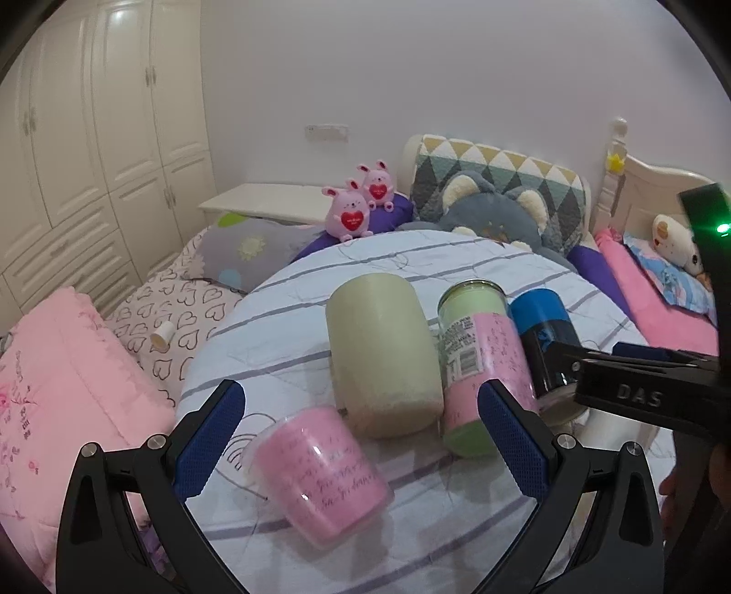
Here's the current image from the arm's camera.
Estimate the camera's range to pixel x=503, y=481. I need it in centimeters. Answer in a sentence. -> The range from the camera to pixel x=503, y=481 is 14.9 centimeters.
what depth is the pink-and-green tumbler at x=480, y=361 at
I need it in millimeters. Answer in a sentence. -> The z-distance from the camera to the pink-and-green tumbler at x=480, y=361 is 164 millimeters.
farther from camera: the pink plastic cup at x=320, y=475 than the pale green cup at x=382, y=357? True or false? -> false
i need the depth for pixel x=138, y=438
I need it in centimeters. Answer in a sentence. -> From where the picture was taken, pixel x=138, y=438 is about 35.4 centimeters away.
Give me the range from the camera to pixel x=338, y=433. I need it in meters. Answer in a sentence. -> Looking through the camera, pixel x=338, y=433 is about 0.140 meters away.
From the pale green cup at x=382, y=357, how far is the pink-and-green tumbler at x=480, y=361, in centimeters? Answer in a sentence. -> The actual distance between the pale green cup at x=382, y=357 and the pink-and-green tumbler at x=480, y=361 is close to 6.3 centimeters.
